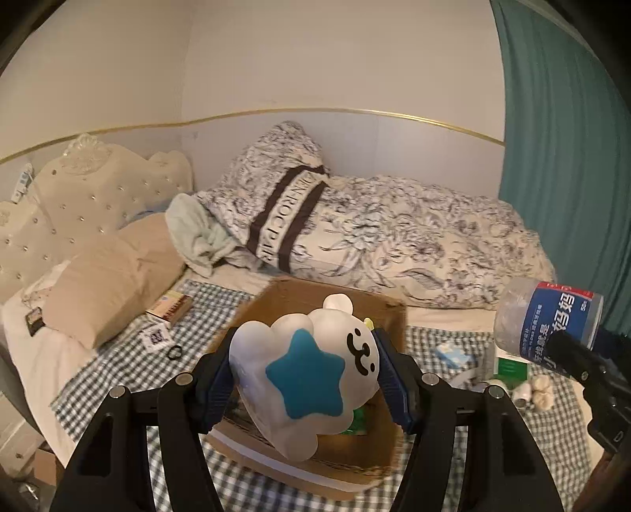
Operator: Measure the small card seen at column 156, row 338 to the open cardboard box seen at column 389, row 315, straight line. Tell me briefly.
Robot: Roughly 18.7 inches in a straight line.
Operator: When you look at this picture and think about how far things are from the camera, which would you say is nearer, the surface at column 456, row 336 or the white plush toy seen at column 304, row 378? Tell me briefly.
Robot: The closer one is the white plush toy seen at column 304, row 378.
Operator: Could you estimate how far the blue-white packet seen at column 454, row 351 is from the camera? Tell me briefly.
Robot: The depth is 16.8 inches.
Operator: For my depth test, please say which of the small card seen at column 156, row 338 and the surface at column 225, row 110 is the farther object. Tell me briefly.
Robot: The surface at column 225, row 110, I'd say.
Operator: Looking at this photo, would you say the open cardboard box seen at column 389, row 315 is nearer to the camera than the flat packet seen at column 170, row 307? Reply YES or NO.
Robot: YES
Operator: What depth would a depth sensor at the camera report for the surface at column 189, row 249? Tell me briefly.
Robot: That's 26.4 inches.
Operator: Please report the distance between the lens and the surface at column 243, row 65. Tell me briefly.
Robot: It's 43.1 inches away.
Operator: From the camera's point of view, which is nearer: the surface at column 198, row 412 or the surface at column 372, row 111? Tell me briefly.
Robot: The surface at column 198, row 412 is closest.
